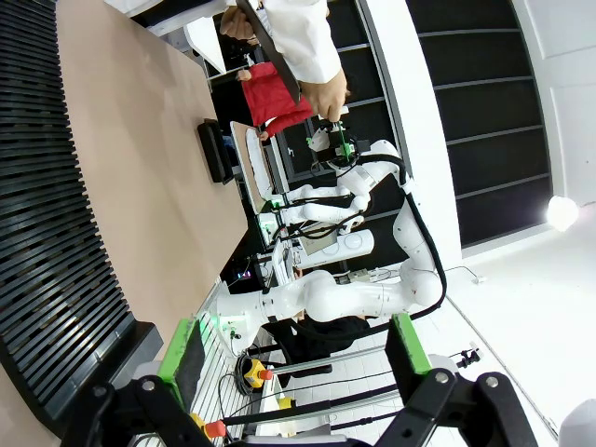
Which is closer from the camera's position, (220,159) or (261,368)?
(220,159)

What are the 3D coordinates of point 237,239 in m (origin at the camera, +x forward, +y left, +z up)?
(1.006, 0.183, -0.034)

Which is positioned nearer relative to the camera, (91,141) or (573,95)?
(91,141)

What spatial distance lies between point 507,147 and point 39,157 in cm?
599.1

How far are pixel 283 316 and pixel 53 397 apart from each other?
883 millimetres

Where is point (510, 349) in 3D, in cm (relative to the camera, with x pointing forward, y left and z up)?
(302.0, -233.4, -132.7)

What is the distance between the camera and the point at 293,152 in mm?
5007

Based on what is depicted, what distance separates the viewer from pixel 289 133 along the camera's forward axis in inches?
193.74

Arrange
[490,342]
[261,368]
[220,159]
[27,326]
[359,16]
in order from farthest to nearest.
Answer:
[359,16] > [490,342] > [261,368] > [220,159] > [27,326]

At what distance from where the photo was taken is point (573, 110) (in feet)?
12.228

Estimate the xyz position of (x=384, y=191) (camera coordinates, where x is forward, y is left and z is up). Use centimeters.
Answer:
(511.5, -134.2, 57.7)

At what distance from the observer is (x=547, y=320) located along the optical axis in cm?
313.5

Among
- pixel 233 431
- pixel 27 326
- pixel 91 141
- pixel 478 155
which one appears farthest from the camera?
pixel 478 155

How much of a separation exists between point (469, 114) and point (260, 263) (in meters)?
4.277

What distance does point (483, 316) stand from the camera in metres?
3.739

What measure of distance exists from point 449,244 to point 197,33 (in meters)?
4.967

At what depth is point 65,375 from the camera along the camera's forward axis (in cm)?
21.6

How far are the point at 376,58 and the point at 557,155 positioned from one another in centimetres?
352.7

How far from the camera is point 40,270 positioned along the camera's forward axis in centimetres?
22.5

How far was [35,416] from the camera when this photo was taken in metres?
0.179

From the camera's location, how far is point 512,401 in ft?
0.287

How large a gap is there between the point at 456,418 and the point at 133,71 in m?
0.657

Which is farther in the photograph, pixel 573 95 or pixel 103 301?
pixel 573 95
